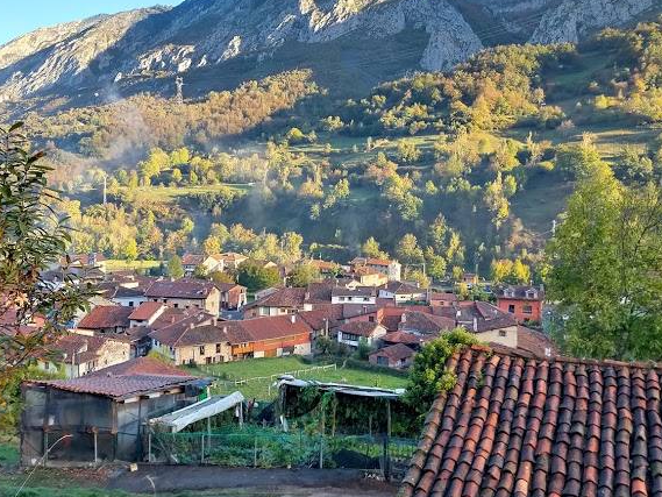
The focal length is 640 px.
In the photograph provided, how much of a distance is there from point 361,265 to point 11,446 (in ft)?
188

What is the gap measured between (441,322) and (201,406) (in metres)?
31.6

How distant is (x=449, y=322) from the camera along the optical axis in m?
47.6

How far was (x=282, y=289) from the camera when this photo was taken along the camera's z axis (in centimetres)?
6128

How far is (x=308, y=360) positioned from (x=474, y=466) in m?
38.7

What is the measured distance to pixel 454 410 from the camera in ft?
24.4

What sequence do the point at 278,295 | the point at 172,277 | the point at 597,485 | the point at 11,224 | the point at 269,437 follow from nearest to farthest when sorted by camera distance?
the point at 11,224
the point at 597,485
the point at 269,437
the point at 278,295
the point at 172,277

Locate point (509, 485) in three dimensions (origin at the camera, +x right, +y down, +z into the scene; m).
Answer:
(1.74, 2.31, 6.43)

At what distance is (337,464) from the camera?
15.2 metres

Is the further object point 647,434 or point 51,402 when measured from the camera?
point 51,402

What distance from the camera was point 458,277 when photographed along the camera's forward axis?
7410 cm

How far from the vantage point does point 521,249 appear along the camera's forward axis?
252ft

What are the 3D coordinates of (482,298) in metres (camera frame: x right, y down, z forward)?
(14.16, 4.65, 60.56)

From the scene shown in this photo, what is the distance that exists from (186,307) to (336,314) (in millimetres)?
13672

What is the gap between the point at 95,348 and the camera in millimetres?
38428

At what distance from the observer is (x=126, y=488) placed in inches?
560

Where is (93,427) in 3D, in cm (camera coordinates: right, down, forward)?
(-590, 444, 1624)

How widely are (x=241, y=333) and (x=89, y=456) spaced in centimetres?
2895

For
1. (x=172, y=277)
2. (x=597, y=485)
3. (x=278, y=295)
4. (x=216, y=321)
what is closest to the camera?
(x=597, y=485)

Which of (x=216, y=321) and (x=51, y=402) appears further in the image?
(x=216, y=321)

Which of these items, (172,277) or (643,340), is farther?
(172,277)

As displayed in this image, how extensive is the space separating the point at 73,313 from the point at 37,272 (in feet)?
2.32

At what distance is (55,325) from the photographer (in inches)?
218
